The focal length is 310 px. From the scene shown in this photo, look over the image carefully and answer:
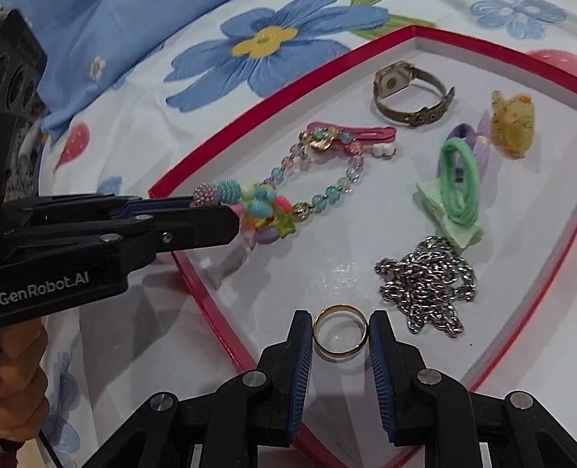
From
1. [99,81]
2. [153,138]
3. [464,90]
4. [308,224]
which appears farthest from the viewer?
[99,81]

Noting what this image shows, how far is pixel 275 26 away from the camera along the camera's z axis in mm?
340

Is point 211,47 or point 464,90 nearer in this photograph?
point 464,90

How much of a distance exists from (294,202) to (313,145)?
3.9cm

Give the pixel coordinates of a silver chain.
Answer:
[427, 285]

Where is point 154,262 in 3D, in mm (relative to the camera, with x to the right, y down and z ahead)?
(-80, 16, 173)

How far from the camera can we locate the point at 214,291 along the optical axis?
166 millimetres

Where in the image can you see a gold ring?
(341,330)

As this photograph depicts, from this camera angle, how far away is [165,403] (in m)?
0.069

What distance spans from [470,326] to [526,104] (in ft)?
0.464

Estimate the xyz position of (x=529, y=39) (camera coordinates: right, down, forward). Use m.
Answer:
(0.237, -0.209, 0.199)

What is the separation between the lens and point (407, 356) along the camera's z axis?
0.283 feet

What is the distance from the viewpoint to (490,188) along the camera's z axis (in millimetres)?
143

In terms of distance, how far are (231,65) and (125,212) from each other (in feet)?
0.838

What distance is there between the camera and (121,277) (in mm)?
91

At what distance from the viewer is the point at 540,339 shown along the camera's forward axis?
0.094 m

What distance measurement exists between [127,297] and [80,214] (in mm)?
54

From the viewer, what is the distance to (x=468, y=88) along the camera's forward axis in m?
0.193

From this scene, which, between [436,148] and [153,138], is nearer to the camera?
[436,148]
